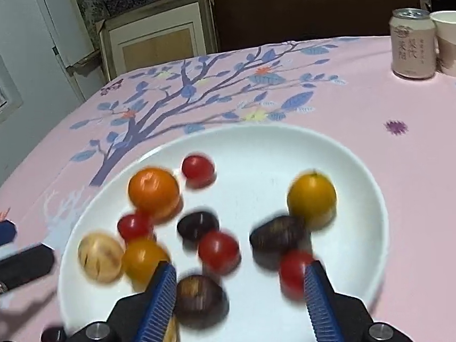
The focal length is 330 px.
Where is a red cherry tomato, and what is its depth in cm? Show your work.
Pixel: (217, 247)
Edges: (204, 236), (235, 267)
Apparent size = √((235 - 204)² + (267 - 236)²) = 44 px
Physical size ≈ 3.1 cm
Depth = focal length · physical size / apparent size = 330 · 3.1 / 44 = 23.2 cm
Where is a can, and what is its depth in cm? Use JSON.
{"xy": [412, 28], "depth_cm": 34.7}
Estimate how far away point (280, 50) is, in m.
0.56
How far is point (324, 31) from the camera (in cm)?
116.1
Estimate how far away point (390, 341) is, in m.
0.07
